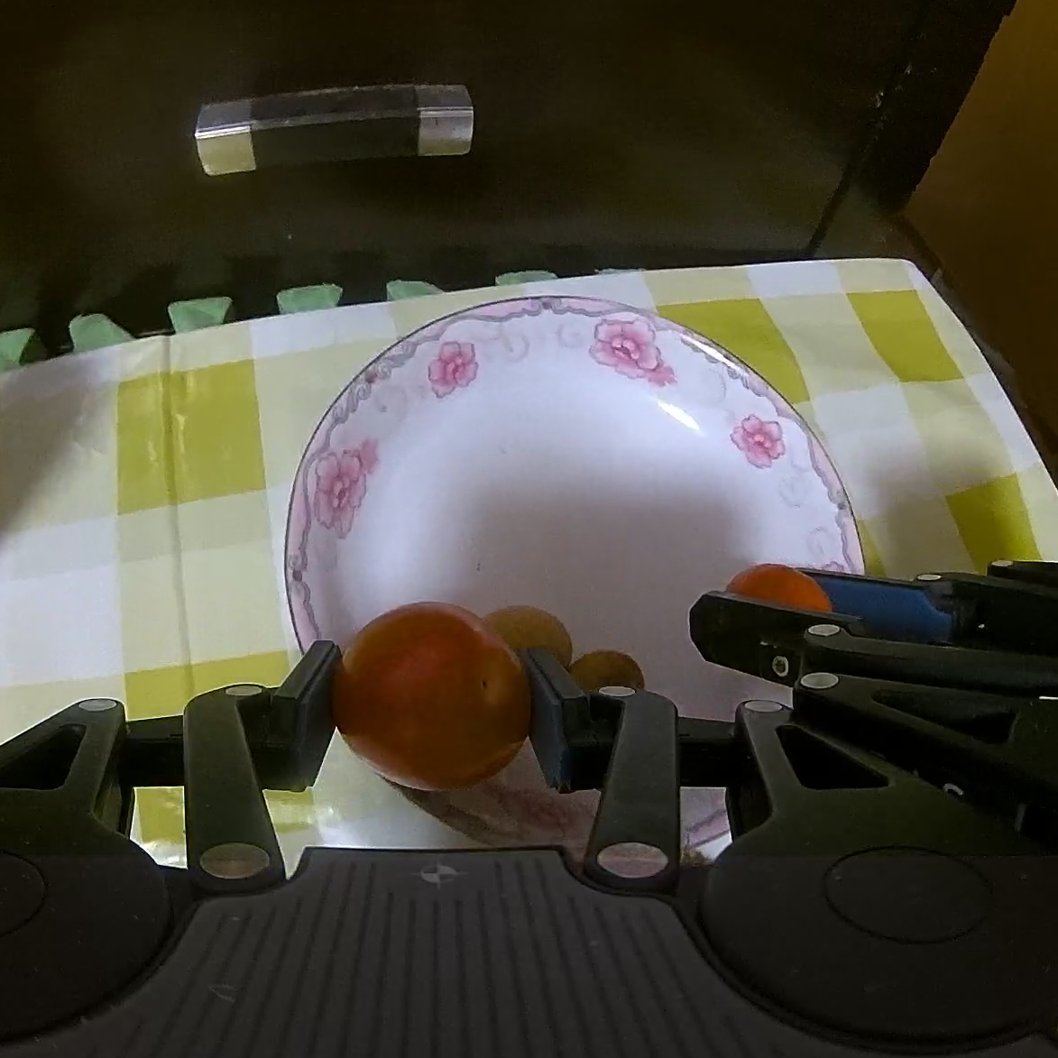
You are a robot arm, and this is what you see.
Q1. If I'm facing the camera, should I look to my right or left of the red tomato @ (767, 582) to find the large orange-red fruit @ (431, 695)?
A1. right

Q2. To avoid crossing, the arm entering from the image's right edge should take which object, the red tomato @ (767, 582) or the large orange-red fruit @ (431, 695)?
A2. the red tomato

